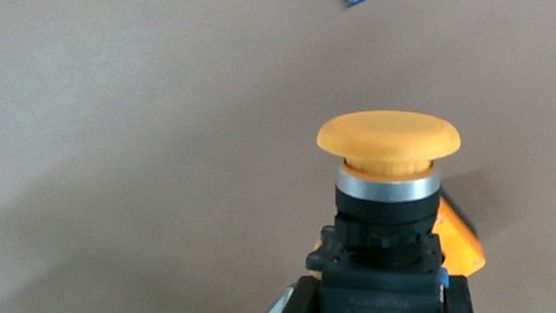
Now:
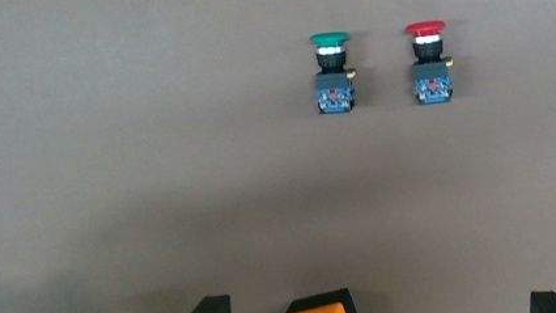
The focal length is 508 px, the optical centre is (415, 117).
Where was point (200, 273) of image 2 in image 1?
[284, 221]
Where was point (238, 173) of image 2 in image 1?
[284, 105]
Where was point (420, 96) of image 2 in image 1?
out of view
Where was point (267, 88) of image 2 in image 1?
[280, 1]
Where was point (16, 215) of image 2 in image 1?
[72, 235]
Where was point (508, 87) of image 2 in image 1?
out of view
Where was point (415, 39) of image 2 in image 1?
out of view
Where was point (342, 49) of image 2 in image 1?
out of view
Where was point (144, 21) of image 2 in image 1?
out of view
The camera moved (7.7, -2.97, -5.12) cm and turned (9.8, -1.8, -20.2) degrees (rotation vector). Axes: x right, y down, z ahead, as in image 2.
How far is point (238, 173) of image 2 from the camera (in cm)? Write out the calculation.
Match in image 1: (284, 105)
Lens distortion: small
Without the rotation = (284, 105) rotated by (-9.8, 1.8, 20.2) degrees = (297, 149)
Parallax in x = 297 - 238 = 59 px
Pixels from centre = 297 - 415 = -118 px
Depth = (focal length * move right - pixels from centre * move ahead) / parallax = (508 * 7.7 - (-118) * (-5.12)) / 59 = (3911.6 - 604.16) / 59 = 3307.44 / 59 = 56.1 cm
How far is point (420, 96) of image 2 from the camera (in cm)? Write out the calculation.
Match in image 1: out of view, so can't triangulate
Depth by eye ≈ 49.4 cm
